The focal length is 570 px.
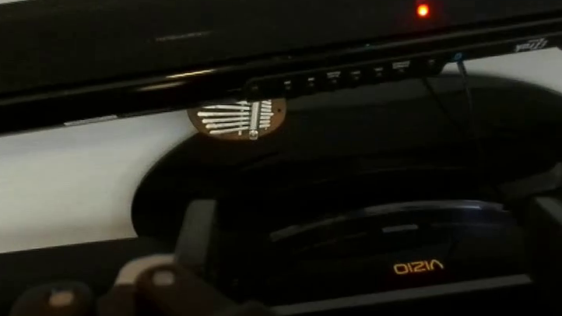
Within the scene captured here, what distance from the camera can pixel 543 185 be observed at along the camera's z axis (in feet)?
1.639

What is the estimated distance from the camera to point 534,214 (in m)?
0.158

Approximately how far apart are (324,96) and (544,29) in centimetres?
15.2

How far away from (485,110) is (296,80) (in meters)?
0.200

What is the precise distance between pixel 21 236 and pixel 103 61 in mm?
237

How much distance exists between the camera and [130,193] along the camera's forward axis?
0.456 m

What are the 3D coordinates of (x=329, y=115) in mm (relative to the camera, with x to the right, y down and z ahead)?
(36, -32, 429)

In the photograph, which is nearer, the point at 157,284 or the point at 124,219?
the point at 157,284

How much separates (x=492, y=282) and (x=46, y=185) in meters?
0.334

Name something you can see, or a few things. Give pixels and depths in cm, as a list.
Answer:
- small thumb piano (236, 121): 39.2 cm
- small red-orange light (423, 9): 31.6 cm

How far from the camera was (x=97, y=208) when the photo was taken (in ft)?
1.519

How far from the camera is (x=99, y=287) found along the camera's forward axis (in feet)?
1.274

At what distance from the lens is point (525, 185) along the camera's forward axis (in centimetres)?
49.6

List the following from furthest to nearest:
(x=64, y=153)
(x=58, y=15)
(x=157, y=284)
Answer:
(x=64, y=153)
(x=58, y=15)
(x=157, y=284)

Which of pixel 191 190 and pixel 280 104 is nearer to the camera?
pixel 280 104

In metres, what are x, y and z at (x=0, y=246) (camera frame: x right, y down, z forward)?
(-0.236, 0.074, 0.476)

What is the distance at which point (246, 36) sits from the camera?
12.19 inches

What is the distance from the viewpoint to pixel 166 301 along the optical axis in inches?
4.24
